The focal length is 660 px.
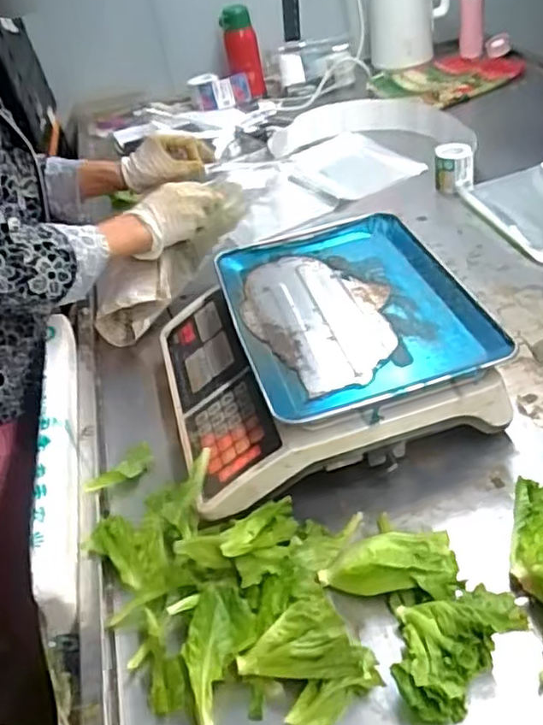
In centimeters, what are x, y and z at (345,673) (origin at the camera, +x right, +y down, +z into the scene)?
(5.5, 23.0, 47.9)

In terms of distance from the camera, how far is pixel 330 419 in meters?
0.60

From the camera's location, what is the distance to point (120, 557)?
0.60 metres

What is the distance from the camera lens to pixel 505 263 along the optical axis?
915 millimetres

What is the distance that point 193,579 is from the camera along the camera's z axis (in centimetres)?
55.9

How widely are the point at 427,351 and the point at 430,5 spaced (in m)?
1.30

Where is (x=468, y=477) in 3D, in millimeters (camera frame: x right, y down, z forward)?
(193, 113, 629)

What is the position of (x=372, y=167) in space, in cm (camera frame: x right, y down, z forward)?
(19.4, -37.4, 124.8)

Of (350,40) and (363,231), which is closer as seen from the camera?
(363,231)

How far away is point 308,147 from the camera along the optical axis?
4.511 ft

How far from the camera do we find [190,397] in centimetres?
72.3

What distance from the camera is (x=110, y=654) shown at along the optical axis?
0.54 m

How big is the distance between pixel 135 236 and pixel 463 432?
0.47 m

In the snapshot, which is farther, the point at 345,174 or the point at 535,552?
the point at 345,174

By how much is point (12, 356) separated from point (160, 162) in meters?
0.33

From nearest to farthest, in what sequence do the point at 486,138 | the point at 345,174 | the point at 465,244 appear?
the point at 465,244 < the point at 345,174 < the point at 486,138

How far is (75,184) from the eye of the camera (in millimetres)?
991

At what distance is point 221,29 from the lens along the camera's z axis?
1.66 metres

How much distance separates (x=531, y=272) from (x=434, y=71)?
0.91m

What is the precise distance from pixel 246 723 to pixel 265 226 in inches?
31.90

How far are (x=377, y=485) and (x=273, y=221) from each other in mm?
616

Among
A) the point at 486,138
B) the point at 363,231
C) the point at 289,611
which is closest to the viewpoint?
the point at 289,611

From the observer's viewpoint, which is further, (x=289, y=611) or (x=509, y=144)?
(x=509, y=144)
